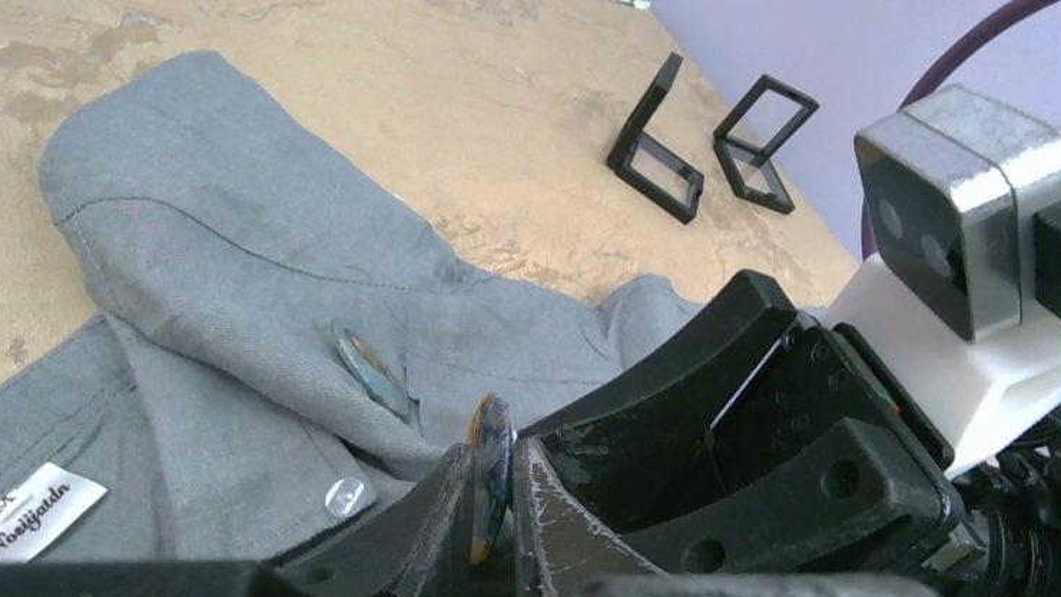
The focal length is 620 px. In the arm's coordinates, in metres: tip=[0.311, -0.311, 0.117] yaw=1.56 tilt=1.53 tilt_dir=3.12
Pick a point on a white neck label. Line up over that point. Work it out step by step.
White neck label: at (30, 516)
Spot straight below the gripper: (374, 585)
Offset right in the picture ≈ -0.107 m
Offset up in the picture ≈ 0.002 m
Picture right, in the arm's axes = (cos(yaw), sin(yaw)) = (cos(1.56), sin(1.56)) = (0.011, 1.000)
Picture up, in the arm's axes = (-sin(yaw), cos(yaw)) = (-1.000, 0.011)
Move = offset right × picture right + offset up × picture up = -0.107 × (0.011, 1.000) + 0.002 × (-1.000, 0.011) = (-0.003, -0.107) m
Goal = tip + move = (0.311, -0.311) + (-0.003, -0.107) = (0.308, -0.418) m
Length of the move = √((-0.003)² + (-0.107)²) = 0.107 m
Lined up already (within 0.02 m)? 0.107 ≥ 0.02, so no
